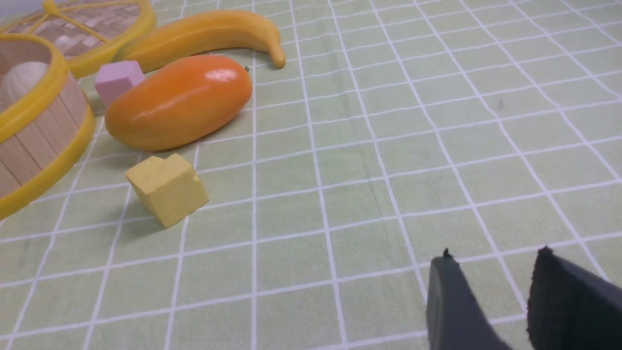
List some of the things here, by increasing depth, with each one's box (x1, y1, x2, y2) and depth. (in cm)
- yellow block: [125, 154, 208, 228], 29.3 cm
- orange papaya: [104, 55, 253, 151], 34.7 cm
- wooden steamer basket: [0, 34, 95, 220], 34.8 cm
- white egg: [0, 61, 49, 105], 36.5 cm
- pink block: [95, 61, 145, 107], 40.0 cm
- yellow banana: [112, 10, 286, 72], 47.2 cm
- wooden steamer basket: [0, 0, 156, 79], 51.5 cm

